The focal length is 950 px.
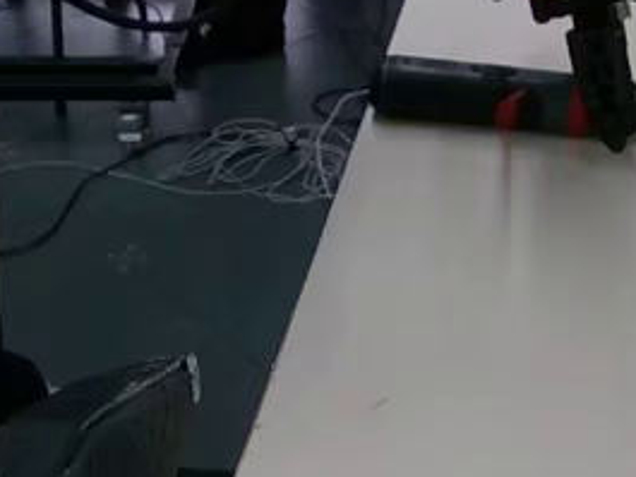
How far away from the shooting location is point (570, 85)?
1.638ft

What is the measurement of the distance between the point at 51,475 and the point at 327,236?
37.2 cm

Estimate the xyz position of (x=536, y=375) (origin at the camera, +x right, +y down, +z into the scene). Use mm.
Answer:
(85, 54, 358)

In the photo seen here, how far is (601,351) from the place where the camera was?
36.7 cm

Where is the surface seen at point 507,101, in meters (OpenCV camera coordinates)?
(0.103, -0.073, 0.504)

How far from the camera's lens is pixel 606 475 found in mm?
314

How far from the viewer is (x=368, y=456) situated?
331mm

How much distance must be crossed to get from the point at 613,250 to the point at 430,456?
152 millimetres

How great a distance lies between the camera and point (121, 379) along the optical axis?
0.091 metres

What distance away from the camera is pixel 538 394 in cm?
35.0

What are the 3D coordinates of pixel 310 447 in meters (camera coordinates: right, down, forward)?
(-0.002, 0.075, 0.336)

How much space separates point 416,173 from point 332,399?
0.530ft

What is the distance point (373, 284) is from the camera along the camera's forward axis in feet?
1.346

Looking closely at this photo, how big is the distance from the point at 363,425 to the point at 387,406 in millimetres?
13

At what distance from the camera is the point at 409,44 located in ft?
1.959

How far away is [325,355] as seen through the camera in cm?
37.4
